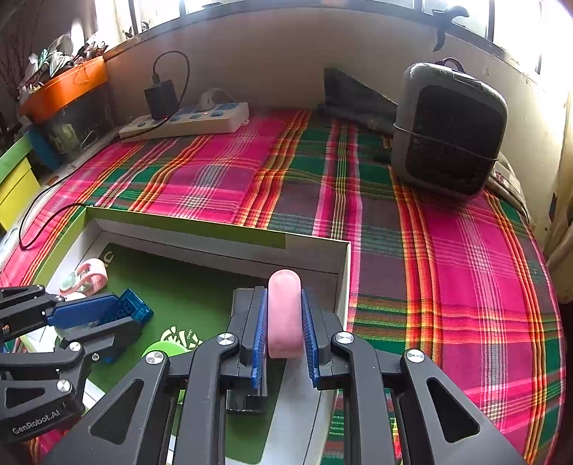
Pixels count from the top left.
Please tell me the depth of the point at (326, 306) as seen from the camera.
About 0.137 meters.

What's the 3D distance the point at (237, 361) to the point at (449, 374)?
About 0.134 meters.

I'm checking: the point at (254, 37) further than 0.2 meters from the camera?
Yes.

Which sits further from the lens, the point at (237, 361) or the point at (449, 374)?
The point at (449, 374).

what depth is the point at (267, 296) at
About 0.118 meters.

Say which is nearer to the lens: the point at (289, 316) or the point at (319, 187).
The point at (289, 316).

